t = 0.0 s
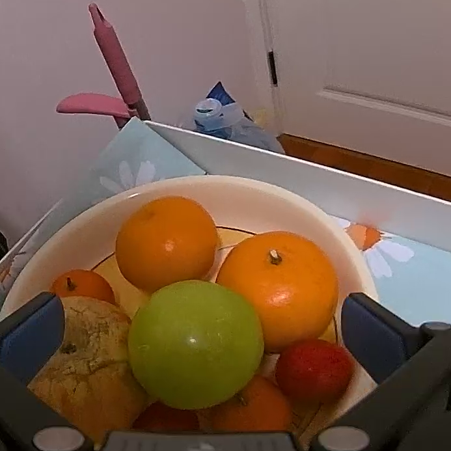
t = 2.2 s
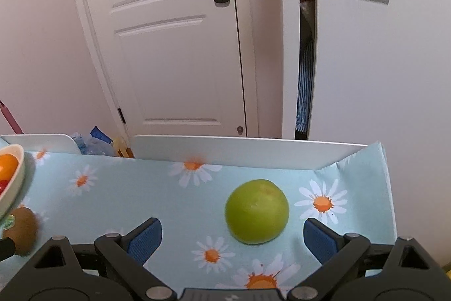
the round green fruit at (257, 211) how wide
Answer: about 5.5cm
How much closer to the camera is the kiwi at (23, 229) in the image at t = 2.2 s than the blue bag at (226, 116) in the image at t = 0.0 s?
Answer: 73.1cm
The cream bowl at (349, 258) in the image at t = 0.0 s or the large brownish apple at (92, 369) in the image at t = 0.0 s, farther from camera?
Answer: the cream bowl
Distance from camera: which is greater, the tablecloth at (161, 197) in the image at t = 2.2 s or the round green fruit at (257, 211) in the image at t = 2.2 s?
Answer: the tablecloth
